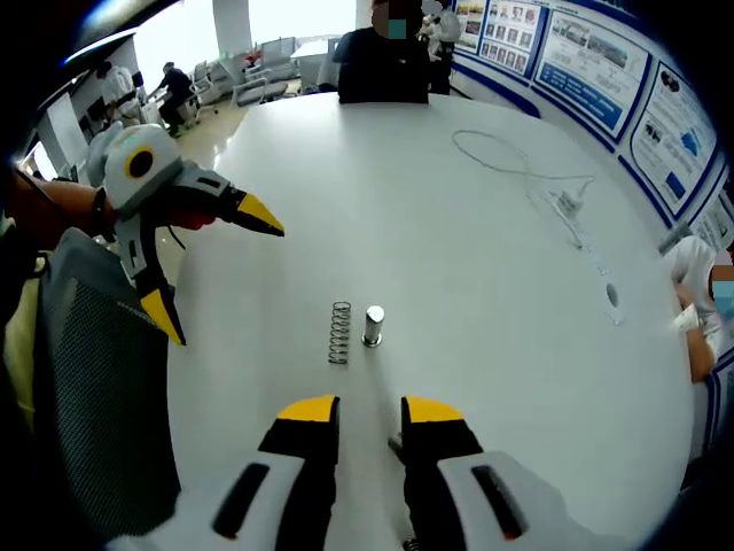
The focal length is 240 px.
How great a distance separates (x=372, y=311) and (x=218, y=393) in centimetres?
15.7

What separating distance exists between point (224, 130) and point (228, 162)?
2467 mm

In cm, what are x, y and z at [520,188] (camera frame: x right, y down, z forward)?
(24.6, -15.6, 32.4)

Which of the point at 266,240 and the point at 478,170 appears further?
the point at 478,170

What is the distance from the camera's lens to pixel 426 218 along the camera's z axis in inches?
10.65

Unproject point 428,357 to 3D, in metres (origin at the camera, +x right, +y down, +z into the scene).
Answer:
(0.048, 0.063, 0.194)

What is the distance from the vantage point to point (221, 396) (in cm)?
16.5

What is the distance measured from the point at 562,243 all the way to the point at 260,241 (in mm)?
404

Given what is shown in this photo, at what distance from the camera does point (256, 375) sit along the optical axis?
17.8cm

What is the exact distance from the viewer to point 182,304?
203 millimetres

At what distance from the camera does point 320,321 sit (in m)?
0.205

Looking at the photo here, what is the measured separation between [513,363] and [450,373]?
0.067m

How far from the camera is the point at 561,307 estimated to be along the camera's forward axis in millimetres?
221

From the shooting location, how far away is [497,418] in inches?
6.56

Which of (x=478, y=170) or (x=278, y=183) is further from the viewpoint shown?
(x=478, y=170)

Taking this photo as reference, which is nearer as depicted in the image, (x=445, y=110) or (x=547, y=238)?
(x=547, y=238)

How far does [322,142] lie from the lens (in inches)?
13.76
